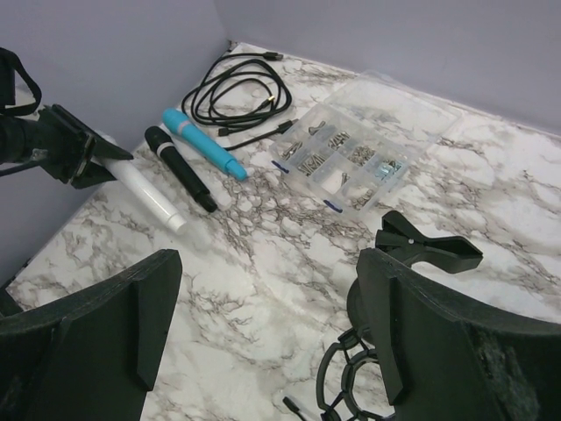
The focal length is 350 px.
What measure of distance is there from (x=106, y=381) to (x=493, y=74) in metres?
0.634

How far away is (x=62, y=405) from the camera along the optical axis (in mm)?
71

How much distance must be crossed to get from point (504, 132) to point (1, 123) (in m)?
0.694

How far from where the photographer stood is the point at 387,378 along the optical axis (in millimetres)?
110

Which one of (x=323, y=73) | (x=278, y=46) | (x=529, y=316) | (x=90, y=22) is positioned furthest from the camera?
(x=278, y=46)

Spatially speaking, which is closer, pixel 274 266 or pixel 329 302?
pixel 329 302

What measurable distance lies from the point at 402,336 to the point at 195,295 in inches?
18.75

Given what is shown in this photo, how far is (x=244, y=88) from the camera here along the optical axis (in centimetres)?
72.9

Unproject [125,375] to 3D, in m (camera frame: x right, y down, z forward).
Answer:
(-0.045, 0.046, 0.097)

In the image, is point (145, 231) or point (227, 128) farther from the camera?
point (227, 128)

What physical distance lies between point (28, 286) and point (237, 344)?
411 mm

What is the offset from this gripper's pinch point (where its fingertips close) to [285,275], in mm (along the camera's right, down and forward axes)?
(10, 75, 368)

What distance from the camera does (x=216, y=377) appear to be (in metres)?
0.468

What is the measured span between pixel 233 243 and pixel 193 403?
233 mm

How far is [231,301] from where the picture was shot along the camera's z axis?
1.690ft

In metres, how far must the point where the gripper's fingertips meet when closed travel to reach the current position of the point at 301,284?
0.368

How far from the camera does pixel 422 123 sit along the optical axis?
1.950ft

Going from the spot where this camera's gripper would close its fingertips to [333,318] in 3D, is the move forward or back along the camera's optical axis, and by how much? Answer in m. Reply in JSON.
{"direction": "forward", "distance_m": 0.324}

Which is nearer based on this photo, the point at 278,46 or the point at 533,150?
the point at 533,150

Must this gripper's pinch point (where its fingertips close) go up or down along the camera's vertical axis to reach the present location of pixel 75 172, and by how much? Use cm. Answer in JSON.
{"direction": "up", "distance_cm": 7.4}

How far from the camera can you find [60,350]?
69 millimetres

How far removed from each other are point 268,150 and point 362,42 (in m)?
0.262

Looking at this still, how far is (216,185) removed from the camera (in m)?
0.624

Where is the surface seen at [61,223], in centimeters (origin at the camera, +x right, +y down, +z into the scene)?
(-44.4, 2.2, 68.4)

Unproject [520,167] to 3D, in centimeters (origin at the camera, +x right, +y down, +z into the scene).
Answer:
(36.3, -6.9, 52.0)

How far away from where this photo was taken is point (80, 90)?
61.0cm

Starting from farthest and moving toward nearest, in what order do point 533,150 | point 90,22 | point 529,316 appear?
point 90,22
point 533,150
point 529,316
